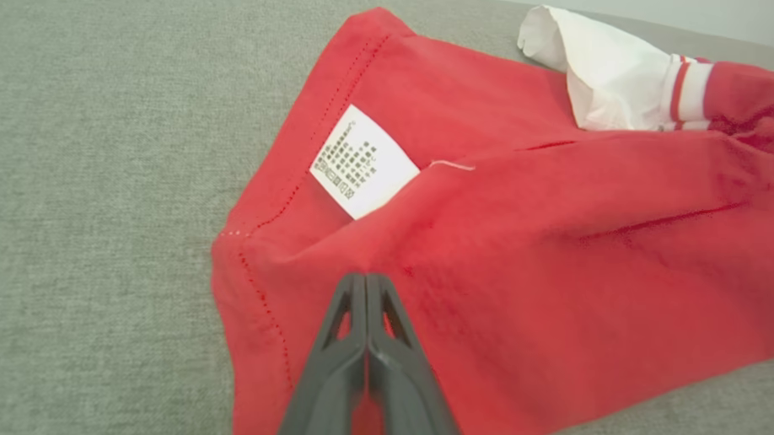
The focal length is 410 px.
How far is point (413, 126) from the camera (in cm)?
15.2
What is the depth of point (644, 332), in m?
0.14
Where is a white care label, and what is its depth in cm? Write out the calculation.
Location: (362, 163)
Opposite edges: (329, 194), (388, 135)
Span in pixels = √((388 - 329)² + (194 - 135)²) = 83 px
True span ≈ 2.7 cm
Depth = focal length · true span / span in pixels = 410 · 2.7 / 83 = 13.3 cm
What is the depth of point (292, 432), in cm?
6.5
